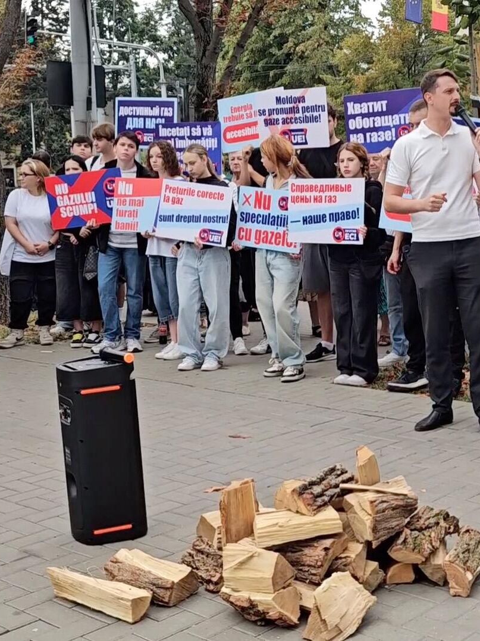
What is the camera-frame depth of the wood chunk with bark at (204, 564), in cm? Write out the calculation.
Edge pixels: (182, 555), (221, 585)
True size parallel to the image plane ≈ 21.7 cm
Size in pixels = √((221 − 182)² + (585 − 555)²) = 49 px
Focal length ≈ 1040 px
Depth = focal length × true size / size in pixels = 1040 × 21.7 / 49 = 460.6 cm
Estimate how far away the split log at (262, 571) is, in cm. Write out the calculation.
Edge pixels: (222, 569), (294, 569)
True size parallel to the image plane ≈ 28.8 cm
Size in pixels = 294 − 222 = 72 px
Depth = focal length × true size / size in pixels = 1040 × 28.8 / 72 = 416.0 cm
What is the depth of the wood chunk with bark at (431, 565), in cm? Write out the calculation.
Edge pixels: (444, 539), (444, 585)
True size parallel to the image plane ≈ 19.8 cm
Size in pixels = 585 − 539 = 46 px
Depth = focal length × true size / size in pixels = 1040 × 19.8 / 46 = 447.7 cm
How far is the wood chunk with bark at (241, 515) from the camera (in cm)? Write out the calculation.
Edge pixels: (235, 480), (241, 540)
True size parallel to the image plane ≈ 25.7 cm
Size in pixels = √((241 − 235)² + (540 − 480)²) = 60 px
Depth = focal length × true size / size in pixels = 1040 × 25.7 / 60 = 445.5 cm
